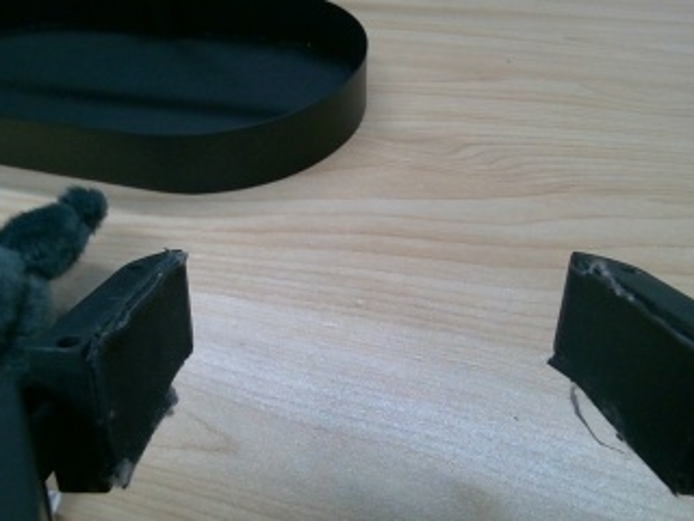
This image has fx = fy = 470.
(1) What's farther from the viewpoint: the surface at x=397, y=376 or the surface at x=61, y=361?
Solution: The surface at x=397, y=376.
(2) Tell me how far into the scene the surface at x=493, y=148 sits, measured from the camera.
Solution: 22.2 cm.
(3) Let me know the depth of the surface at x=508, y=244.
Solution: 18.0 cm.
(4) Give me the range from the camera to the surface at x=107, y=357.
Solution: 6.4 cm.
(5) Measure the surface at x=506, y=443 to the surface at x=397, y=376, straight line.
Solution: 3.5 cm.
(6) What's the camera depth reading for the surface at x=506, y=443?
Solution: 13.0 cm.
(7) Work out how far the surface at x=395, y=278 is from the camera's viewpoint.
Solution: 17.0 cm.
